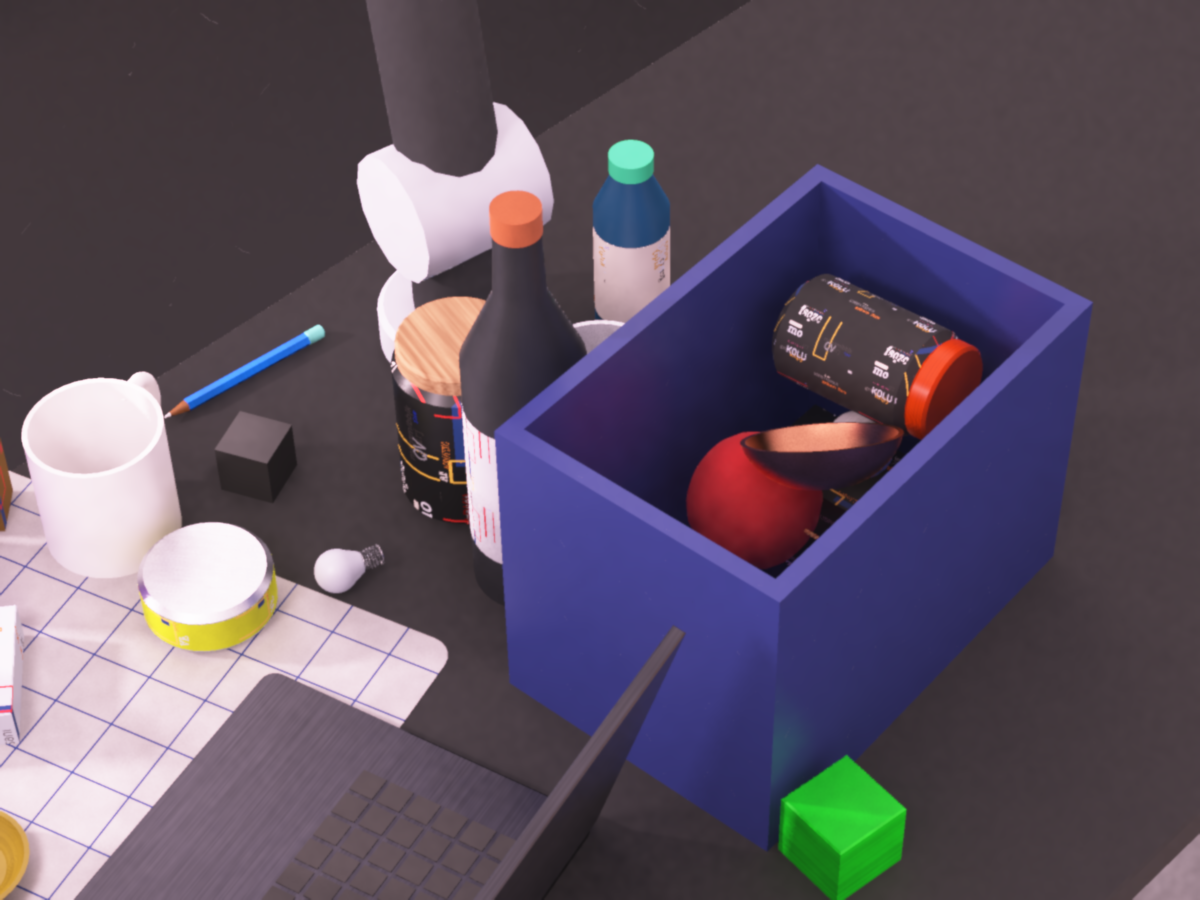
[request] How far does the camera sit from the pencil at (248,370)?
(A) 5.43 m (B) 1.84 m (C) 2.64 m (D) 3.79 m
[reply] B
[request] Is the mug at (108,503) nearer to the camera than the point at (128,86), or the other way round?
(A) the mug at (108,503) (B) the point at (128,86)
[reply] A
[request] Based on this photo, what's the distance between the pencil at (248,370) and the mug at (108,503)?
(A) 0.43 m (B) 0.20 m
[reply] B
